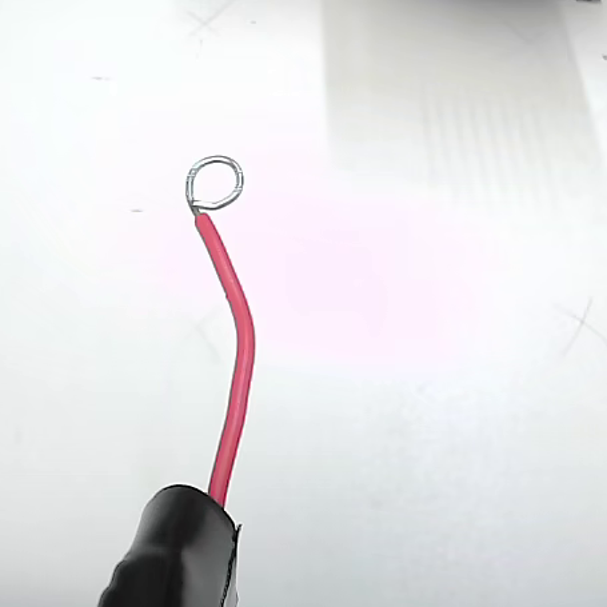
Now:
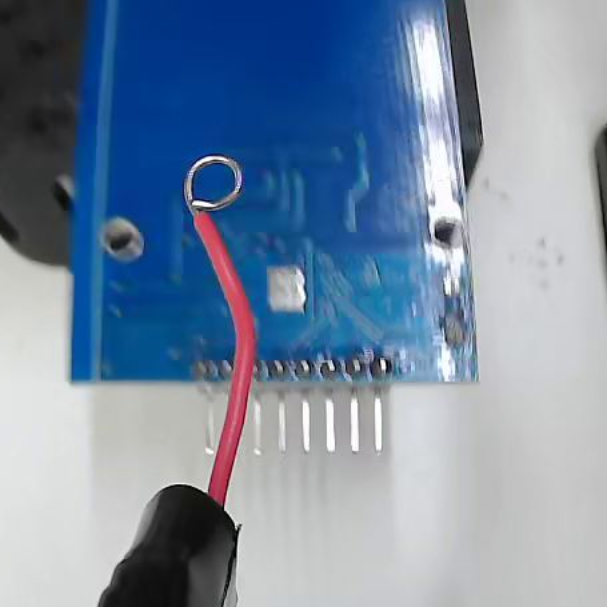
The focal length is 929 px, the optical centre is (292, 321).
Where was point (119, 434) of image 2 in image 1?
[334, 82]
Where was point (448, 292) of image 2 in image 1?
out of view
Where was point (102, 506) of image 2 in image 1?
[319, 135]
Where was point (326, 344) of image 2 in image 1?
out of view
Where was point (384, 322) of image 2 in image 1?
out of view
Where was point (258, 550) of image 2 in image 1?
[469, 169]
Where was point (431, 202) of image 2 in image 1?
out of view
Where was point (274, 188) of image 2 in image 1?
out of view
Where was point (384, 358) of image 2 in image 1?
out of view
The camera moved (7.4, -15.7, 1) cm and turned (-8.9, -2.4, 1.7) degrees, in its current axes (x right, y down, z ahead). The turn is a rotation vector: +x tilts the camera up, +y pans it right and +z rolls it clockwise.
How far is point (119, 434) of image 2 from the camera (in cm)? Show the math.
In image 1: (334, 82)
Lens distortion: too large to triangulate
Depth by eye ≈ 26.8 cm
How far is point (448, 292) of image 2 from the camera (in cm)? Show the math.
In image 1: out of view, so can't triangulate
Depth by eye ≈ 19.2 cm
